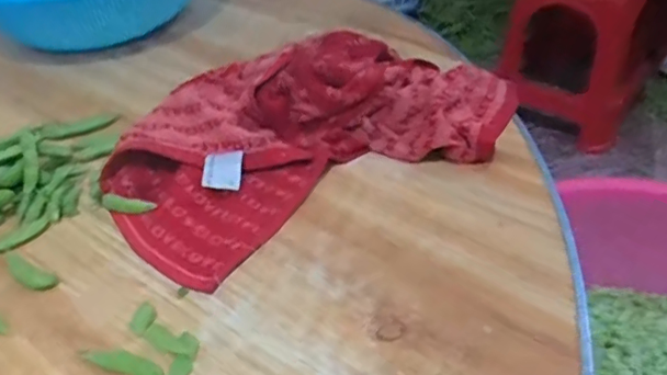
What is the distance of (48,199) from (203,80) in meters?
0.160

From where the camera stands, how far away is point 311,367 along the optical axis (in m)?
0.355

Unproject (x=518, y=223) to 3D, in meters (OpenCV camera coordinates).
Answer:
(0.131, 0.025, 0.430)

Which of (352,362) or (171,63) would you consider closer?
(352,362)

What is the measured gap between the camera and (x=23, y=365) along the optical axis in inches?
14.75

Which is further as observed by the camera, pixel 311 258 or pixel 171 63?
pixel 171 63

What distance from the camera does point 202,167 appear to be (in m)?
0.475

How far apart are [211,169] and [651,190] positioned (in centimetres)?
47.9

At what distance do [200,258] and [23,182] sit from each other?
0.559 feet

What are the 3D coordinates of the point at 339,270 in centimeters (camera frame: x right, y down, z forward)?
(0.4, 5.6, 40.9)

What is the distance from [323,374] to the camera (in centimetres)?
35.2

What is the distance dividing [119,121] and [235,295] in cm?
25.0

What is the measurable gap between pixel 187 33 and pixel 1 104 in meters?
0.211

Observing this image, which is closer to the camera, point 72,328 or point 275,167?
point 72,328

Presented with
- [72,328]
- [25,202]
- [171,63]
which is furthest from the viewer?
[171,63]

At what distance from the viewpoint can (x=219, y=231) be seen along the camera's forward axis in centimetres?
43.8

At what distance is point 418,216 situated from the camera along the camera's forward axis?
440 mm

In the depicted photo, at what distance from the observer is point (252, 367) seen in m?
0.359

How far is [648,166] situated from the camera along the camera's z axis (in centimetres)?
189.0

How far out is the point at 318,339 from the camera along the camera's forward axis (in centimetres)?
36.8

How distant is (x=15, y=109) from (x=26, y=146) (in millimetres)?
149

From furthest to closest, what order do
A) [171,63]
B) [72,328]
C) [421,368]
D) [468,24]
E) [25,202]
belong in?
[468,24]
[171,63]
[25,202]
[72,328]
[421,368]

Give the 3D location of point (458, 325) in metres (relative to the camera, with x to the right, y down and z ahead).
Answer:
(0.075, 0.083, 0.366)
